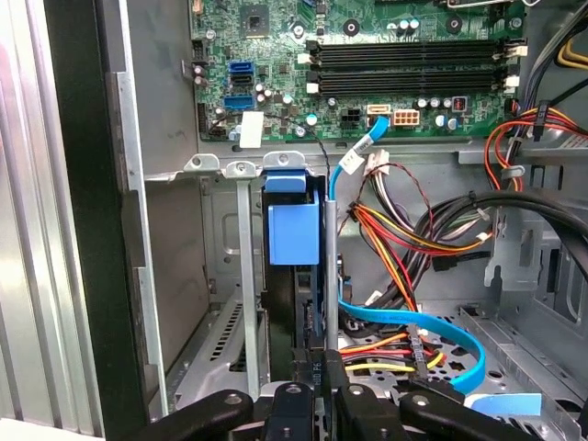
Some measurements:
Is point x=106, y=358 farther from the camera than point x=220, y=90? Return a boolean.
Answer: false
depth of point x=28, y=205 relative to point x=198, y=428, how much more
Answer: Point x=28, y=205 is farther from the camera than point x=198, y=428 by 23.1 cm.
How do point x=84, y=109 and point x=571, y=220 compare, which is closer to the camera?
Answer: The nearer to the camera, of point x=84, y=109 and point x=571, y=220, is point x=84, y=109.
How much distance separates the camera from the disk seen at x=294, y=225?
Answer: The depth of the disk seen at x=294, y=225 is 15.3 cm.
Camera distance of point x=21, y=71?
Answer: Along the camera's viewing axis, point x=21, y=71 is 30.3 cm out.
